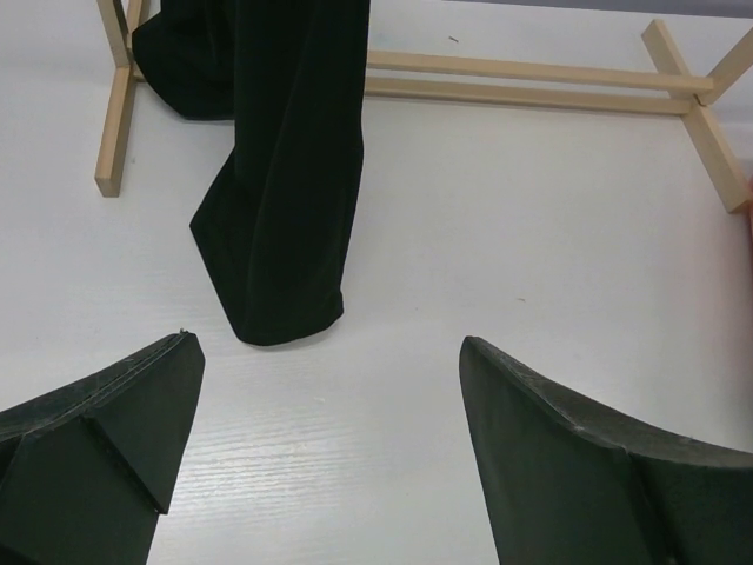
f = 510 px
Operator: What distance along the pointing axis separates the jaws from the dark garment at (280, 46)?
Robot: Roughly 12.9 cm.
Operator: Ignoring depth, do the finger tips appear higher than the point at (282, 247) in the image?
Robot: No.
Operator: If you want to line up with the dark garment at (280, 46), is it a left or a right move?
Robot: Should be left.
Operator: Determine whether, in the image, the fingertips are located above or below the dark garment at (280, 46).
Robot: In the image, the fingertips are below the dark garment at (280, 46).
